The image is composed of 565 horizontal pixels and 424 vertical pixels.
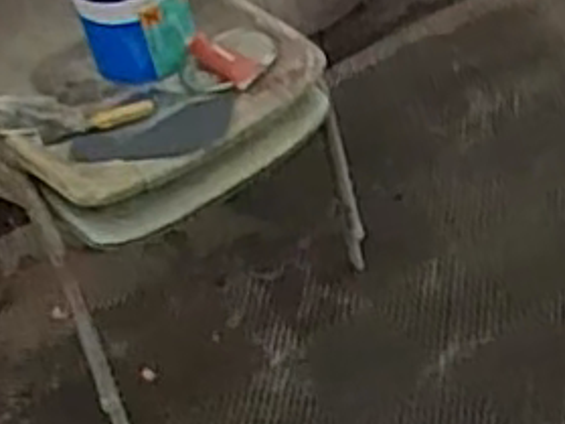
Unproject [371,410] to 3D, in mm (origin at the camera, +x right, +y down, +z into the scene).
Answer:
(138, 308, 1800)

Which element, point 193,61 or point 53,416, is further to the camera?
point 53,416

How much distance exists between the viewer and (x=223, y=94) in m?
1.598

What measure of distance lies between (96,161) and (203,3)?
0.989ft

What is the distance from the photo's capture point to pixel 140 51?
1.695 m

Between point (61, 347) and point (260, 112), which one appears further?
point (61, 347)

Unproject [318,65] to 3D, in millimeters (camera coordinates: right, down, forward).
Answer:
(53, -209, 1712)

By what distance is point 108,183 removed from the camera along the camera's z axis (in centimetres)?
154.8

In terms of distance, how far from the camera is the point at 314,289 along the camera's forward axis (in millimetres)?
1999

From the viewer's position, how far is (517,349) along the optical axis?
1.948m

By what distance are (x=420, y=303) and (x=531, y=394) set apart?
24.4 cm

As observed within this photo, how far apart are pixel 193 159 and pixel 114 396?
474 mm

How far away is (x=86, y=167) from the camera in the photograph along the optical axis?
1.570 metres

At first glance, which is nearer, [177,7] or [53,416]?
[177,7]

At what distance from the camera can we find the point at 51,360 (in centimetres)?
193.3

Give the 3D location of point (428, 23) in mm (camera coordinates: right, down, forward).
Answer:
(300, -385, 2439)

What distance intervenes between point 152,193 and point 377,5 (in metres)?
1.121

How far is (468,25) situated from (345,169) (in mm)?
613

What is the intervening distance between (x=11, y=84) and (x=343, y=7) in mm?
1027

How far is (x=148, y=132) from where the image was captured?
5.261ft

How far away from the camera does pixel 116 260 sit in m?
2.105

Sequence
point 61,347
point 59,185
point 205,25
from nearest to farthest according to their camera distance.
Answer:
point 59,185 → point 205,25 → point 61,347

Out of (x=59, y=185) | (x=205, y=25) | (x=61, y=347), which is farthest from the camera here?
(x=61, y=347)
